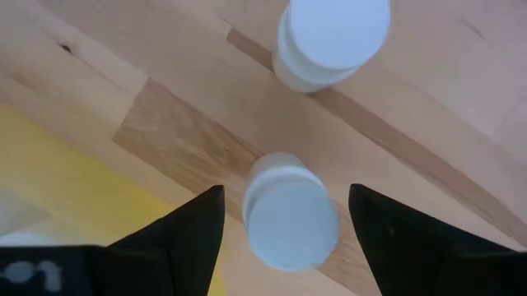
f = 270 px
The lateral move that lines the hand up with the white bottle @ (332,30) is 1.3 cm right.
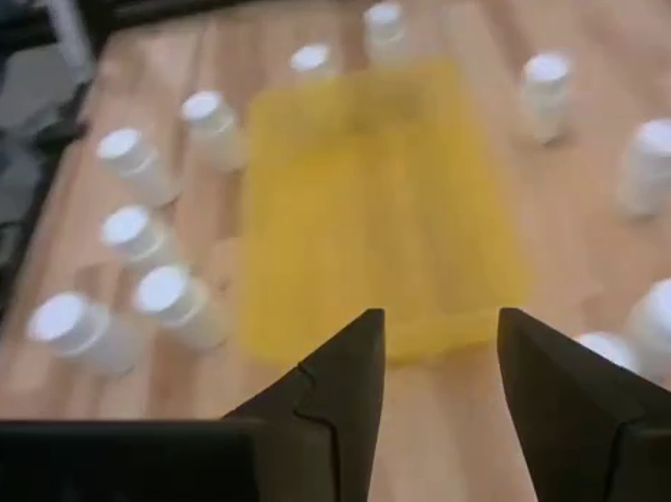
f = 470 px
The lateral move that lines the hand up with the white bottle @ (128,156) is 24.3 cm left.
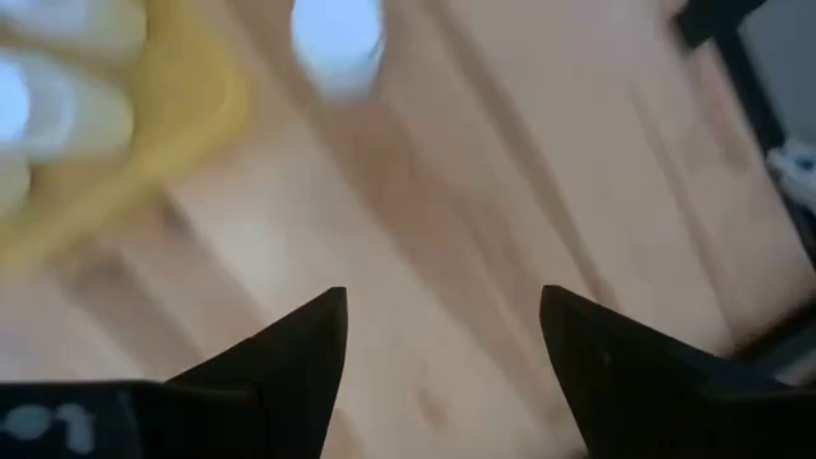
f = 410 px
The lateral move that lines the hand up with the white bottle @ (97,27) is 15.6 cm left.
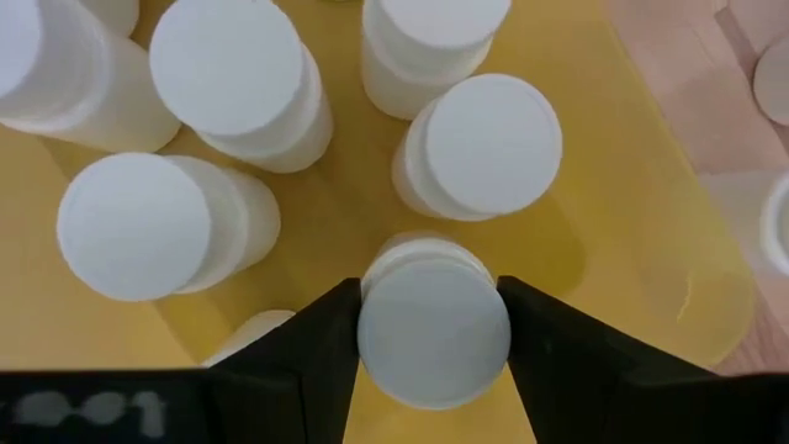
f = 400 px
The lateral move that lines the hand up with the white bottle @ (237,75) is 4.8 cm left.
